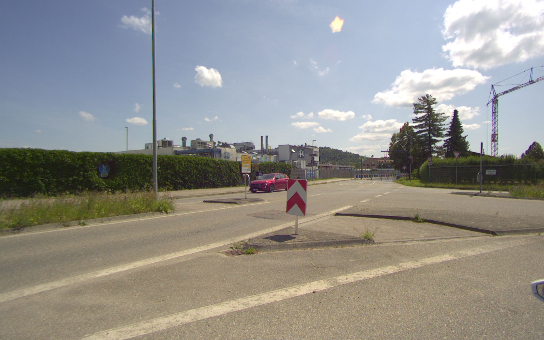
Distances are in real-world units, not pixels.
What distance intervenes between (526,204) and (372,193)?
6967 mm

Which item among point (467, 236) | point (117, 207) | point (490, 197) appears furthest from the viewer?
point (490, 197)

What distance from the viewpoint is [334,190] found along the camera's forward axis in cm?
1940

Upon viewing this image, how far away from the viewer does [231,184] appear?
84.4 feet

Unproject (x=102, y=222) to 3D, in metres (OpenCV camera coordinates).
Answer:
(-4.51, 1.28, 7.33)

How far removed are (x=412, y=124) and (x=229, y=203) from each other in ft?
212

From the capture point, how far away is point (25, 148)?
13.7 meters

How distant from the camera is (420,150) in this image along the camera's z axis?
6140cm

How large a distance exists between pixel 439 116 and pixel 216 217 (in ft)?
232

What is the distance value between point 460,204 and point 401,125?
57766 mm

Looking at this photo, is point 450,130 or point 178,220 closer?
point 178,220

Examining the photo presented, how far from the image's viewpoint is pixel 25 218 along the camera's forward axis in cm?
647

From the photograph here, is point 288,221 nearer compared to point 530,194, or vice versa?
point 288,221

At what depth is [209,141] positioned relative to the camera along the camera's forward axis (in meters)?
66.5

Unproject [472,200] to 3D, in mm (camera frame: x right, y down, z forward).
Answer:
(9256, 1277, 12995)

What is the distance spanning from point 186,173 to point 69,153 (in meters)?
7.88

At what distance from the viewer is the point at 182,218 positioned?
809 centimetres

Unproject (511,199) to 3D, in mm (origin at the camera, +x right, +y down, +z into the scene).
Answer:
(11404, 1258, 13394)

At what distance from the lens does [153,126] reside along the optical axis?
1010cm

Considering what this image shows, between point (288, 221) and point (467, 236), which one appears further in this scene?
point (288, 221)

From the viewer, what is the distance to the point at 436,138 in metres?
64.0

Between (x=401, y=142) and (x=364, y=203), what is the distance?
5742cm

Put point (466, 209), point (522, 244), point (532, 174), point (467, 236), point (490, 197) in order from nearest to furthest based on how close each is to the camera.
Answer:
point (522, 244) < point (467, 236) < point (466, 209) < point (490, 197) < point (532, 174)
